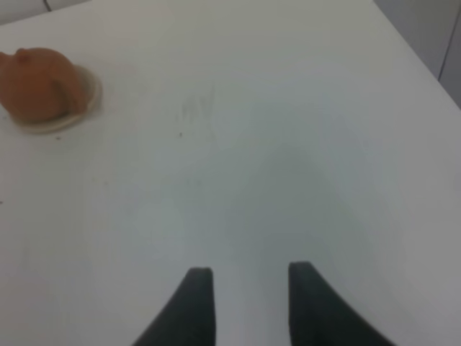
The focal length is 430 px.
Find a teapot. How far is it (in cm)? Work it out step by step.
Location: (39, 90)
Edge pixels: (43, 48), (43, 122)
Apparent size = 122 - 48 = 74 px
Actual size ≈ 8.2 cm
Distance = focal length * actual size / apparent size = 430 * 8.2 / 74 = 47.6 cm
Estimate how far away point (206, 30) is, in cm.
59.3
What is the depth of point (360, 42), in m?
0.525
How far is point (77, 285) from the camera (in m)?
0.388
